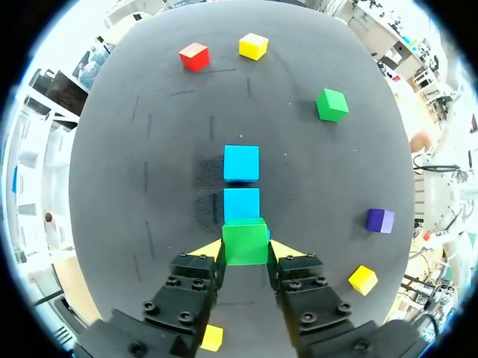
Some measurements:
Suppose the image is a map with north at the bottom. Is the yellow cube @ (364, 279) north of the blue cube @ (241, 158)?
Yes
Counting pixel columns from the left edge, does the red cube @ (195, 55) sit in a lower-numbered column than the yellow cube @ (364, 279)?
Yes
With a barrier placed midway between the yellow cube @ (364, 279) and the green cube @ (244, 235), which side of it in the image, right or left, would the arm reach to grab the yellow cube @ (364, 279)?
Right
